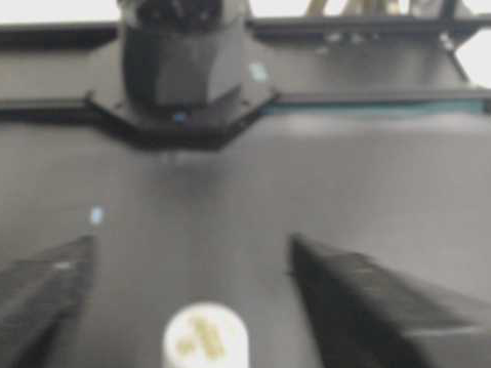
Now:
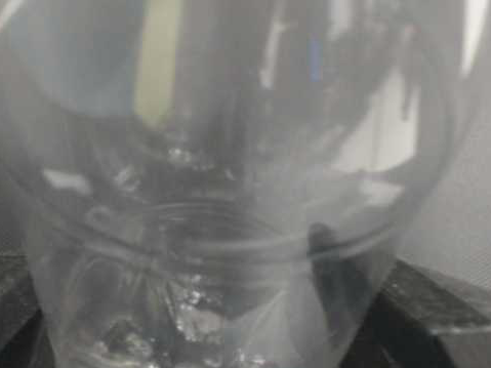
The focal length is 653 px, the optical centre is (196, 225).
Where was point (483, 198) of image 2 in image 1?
out of view
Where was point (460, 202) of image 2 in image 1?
out of view
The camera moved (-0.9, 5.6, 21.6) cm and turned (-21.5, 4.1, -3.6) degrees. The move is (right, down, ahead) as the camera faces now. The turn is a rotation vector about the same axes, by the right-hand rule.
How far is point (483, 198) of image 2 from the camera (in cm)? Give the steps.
Same point in image 1: out of view, so can't triangulate
Depth by eye ≈ 17.5 cm
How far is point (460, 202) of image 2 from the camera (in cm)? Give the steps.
Same point in image 1: out of view, so can't triangulate
Depth by eye ≈ 17.4 cm
